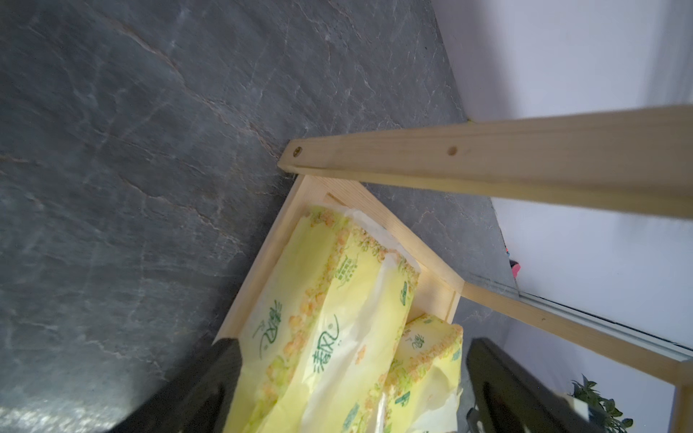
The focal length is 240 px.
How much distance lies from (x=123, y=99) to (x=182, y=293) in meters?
0.092

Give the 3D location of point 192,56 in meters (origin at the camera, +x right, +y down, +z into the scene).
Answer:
(-0.078, -0.073, 0.120)

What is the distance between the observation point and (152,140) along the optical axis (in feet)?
0.377

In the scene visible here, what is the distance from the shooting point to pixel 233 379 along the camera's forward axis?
90 mm

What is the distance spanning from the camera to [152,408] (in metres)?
0.063

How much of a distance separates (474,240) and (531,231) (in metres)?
0.181

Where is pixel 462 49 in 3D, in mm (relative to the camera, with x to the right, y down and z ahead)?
(128, -174, 276)

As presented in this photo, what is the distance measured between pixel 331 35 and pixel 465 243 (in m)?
0.328

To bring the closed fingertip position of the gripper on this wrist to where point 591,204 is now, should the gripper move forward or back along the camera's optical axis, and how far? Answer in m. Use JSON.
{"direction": "back", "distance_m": 0.037}

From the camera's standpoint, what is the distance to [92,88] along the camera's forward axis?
100mm

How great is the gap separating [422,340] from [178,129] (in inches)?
9.27

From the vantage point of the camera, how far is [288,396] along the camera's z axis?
4.29 inches

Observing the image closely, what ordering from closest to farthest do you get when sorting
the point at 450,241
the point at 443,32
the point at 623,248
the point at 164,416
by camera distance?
the point at 164,416
the point at 443,32
the point at 450,241
the point at 623,248

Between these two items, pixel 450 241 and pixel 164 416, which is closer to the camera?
pixel 164 416

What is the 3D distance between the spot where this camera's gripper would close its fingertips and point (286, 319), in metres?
0.039

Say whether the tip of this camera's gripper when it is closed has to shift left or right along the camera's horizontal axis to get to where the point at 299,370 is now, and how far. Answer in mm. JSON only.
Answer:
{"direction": "left", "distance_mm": 23}

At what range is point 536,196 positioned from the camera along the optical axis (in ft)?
0.214

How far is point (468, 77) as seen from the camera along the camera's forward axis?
298 millimetres

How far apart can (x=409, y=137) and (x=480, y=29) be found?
0.248 m

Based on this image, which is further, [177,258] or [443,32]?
[443,32]

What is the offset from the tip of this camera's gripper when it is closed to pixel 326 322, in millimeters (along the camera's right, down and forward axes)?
(-11, 0, 24)

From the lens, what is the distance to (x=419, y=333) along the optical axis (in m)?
0.234

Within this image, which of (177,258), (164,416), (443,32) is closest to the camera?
(164,416)

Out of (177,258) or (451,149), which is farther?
(177,258)

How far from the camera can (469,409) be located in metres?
0.375

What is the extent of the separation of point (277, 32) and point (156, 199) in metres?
0.111

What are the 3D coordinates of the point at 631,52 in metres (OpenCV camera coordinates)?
(0.254, -0.136, 0.218)
